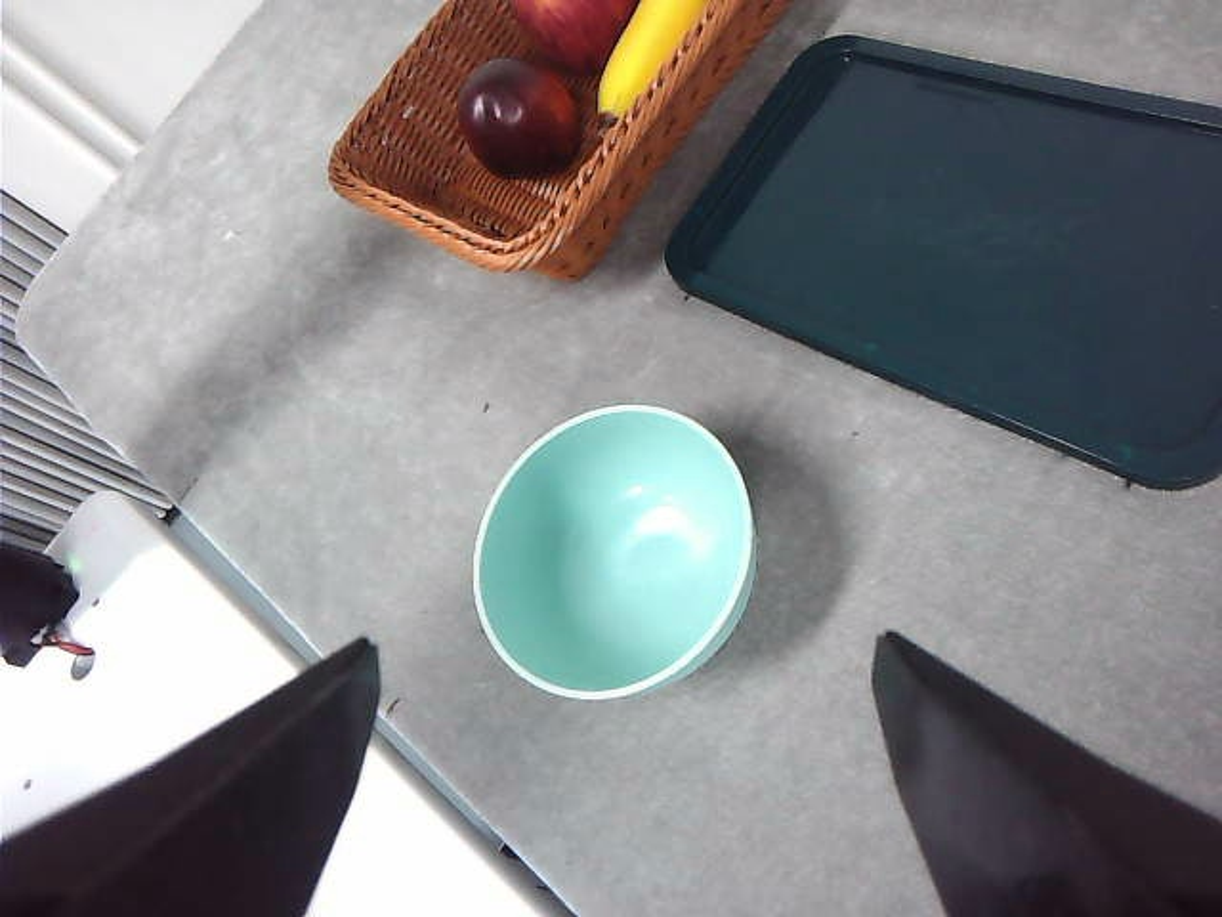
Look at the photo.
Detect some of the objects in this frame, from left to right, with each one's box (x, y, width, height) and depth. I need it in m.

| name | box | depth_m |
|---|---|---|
| brown wicker basket | [328, 0, 459, 279] | 0.523 |
| red apple | [458, 59, 122, 119] | 0.459 |
| mint green bowl | [474, 405, 280, 294] | 0.379 |
| yellow banana | [598, 0, 110, 118] | 0.443 |
| dark green tray | [666, 36, 556, 451] | 0.366 |

